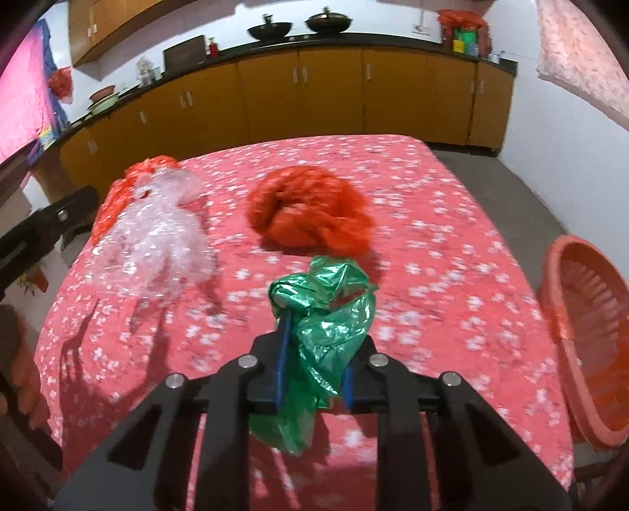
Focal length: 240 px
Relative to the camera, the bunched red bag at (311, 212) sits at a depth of 16.2 centimetres.
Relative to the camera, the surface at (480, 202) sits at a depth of 102.2 centimetres.
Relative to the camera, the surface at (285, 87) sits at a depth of 118.6 centimetres.
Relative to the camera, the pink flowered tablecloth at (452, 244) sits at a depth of 18.6 centimetres.
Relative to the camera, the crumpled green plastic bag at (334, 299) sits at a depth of 12.2 centimetres.
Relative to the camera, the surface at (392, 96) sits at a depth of 120.0 centimetres.
